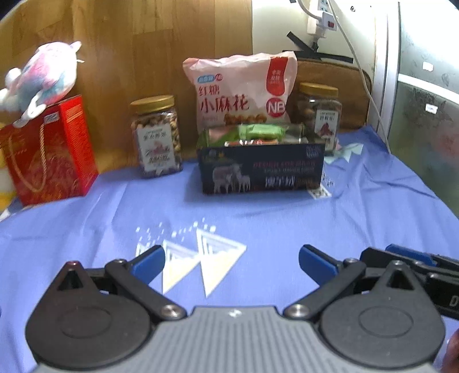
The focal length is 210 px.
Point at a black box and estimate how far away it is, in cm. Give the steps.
Position in the image: (281, 166)
Edge pixels: (198, 163), (322, 168)
Size in the image = √((322 - 198)² + (168 - 163)²) = 124 px
Real size ≈ 20.0 cm
Depth = focal length × real size / size in the image = 210 × 20.0 / 124 = 33.9 cm
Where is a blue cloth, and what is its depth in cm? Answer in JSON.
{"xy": [378, 205], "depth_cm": 30.3}
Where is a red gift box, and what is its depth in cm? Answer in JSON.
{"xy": [54, 153], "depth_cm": 29.2}
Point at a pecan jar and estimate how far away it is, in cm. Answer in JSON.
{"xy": [153, 124], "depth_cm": 36.4}
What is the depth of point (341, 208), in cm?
30.0
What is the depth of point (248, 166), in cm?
32.6
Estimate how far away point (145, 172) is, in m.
0.403
